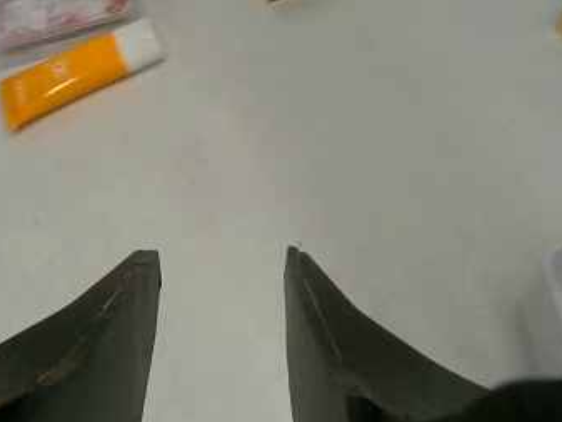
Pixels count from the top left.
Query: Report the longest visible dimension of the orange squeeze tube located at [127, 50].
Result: 11.5 cm
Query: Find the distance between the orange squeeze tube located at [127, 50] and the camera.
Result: 44.4 cm
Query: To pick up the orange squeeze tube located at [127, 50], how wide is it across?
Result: 3.3 cm
